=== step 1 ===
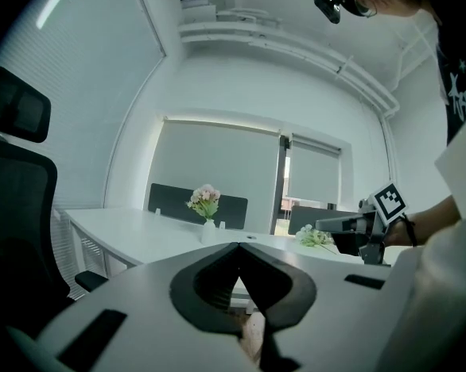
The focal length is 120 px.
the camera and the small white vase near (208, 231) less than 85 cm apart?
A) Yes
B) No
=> A
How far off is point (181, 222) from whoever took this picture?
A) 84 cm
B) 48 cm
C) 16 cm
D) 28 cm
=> A
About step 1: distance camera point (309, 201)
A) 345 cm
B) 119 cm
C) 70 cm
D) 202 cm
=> B
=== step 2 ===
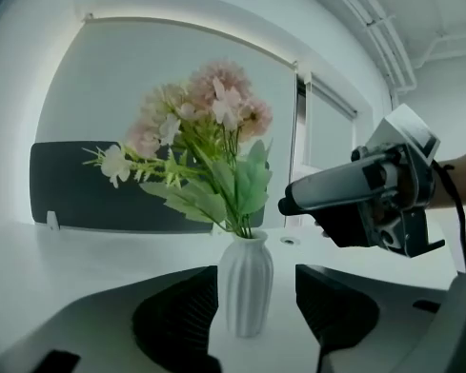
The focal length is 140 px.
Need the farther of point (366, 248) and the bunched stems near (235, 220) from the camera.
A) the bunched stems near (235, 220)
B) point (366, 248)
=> B
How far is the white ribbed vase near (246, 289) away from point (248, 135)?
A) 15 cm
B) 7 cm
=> A
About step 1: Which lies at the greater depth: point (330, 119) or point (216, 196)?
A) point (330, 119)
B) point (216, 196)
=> A
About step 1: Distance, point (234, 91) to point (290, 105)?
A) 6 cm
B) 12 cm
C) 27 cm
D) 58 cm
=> D
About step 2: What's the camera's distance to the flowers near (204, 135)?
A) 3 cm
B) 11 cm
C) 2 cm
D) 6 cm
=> B
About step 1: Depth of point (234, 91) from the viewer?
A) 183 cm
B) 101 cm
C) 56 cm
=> B
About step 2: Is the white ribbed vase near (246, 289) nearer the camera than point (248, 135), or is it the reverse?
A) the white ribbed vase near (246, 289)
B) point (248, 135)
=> A
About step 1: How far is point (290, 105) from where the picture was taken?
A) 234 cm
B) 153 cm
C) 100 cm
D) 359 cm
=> C
